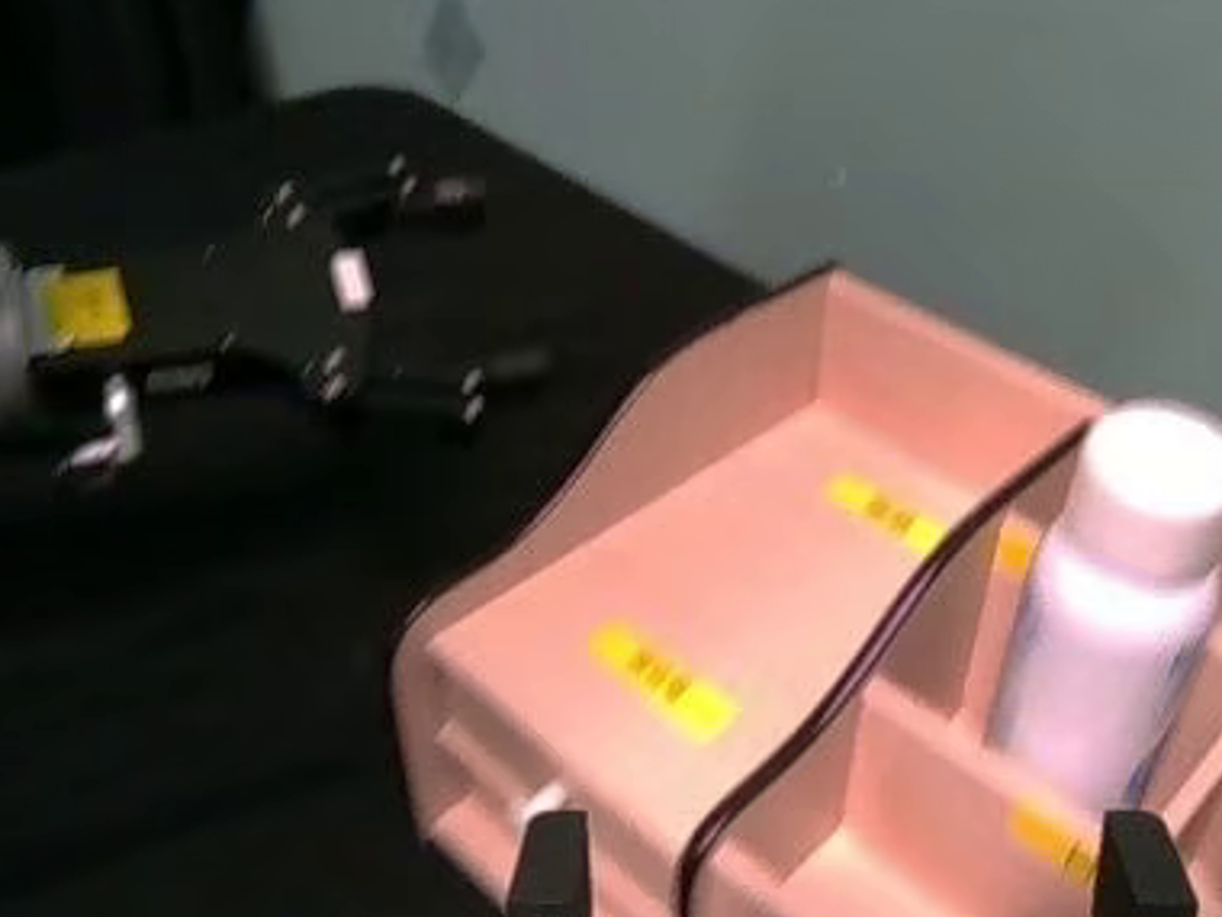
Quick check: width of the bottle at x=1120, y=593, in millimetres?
roughly 41 mm
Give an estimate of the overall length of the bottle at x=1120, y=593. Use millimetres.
roughly 99 mm
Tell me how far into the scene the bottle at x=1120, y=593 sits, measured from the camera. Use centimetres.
roughly 27.8 cm
